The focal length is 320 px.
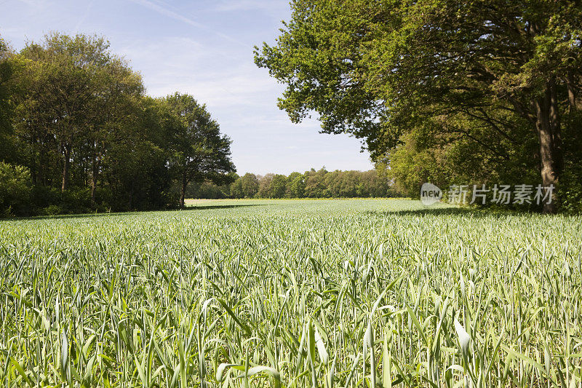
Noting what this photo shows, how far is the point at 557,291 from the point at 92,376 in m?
3.45

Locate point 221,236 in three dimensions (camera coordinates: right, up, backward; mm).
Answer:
(-1497, -925, -6961)

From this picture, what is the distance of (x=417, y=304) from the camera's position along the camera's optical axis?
6.61ft

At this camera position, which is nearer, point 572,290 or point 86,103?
point 572,290

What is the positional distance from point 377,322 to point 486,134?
20.6 m

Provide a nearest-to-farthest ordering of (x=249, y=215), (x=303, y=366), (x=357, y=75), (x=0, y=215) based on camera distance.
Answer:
1. (x=303, y=366)
2. (x=357, y=75)
3. (x=249, y=215)
4. (x=0, y=215)

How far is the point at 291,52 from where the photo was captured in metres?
13.5

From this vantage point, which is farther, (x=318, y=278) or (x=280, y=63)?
(x=280, y=63)

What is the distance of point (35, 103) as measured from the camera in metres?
25.5

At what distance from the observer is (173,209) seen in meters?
39.7

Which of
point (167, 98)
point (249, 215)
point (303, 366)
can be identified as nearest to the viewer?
point (303, 366)

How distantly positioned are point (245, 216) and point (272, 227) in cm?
737

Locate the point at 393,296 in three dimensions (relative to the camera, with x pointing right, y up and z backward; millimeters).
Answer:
(950, -953, -3002)

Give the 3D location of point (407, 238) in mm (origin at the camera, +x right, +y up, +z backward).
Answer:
(2248, -860, -6258)

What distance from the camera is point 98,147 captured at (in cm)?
3109

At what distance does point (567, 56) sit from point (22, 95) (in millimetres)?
33058

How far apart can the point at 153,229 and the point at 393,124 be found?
35.1 ft

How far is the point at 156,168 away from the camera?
124ft

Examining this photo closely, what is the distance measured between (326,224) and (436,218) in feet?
13.8

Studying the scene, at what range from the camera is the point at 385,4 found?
1138 centimetres

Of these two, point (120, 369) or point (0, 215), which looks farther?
point (0, 215)

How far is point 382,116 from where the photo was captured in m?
14.7

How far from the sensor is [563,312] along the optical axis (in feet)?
8.21
